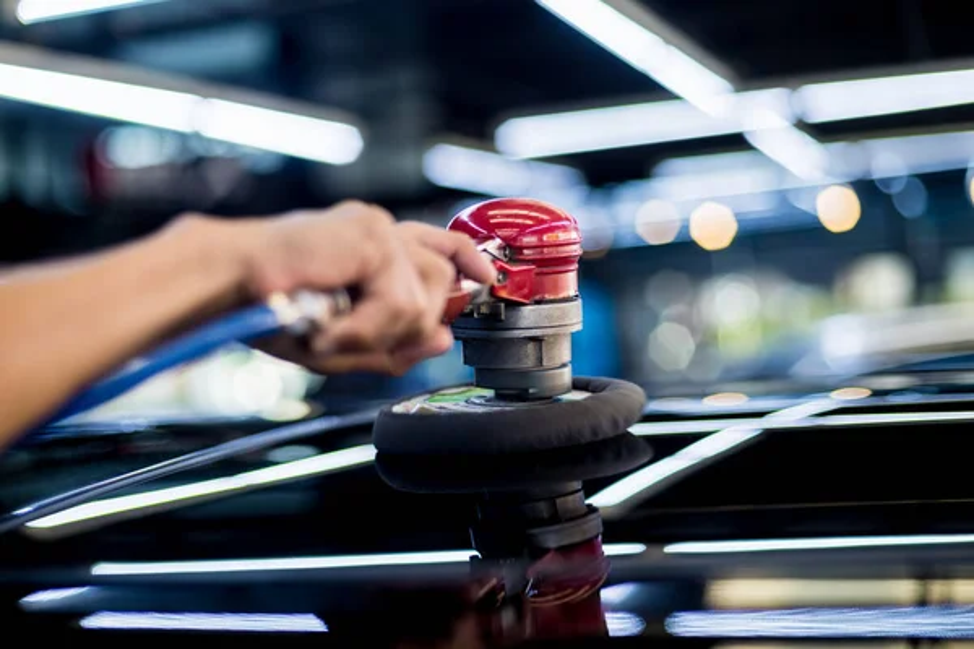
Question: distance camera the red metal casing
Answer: 88.4 cm

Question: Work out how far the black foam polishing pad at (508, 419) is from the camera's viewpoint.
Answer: 87.3 cm

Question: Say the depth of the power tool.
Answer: 90.0 cm

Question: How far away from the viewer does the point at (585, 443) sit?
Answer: 92.0 cm

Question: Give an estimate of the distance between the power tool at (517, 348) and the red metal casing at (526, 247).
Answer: 6.1 cm

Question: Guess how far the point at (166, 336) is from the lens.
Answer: 67.7 cm

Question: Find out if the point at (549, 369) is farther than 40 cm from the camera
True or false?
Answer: true

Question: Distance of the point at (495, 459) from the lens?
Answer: 89.1 cm

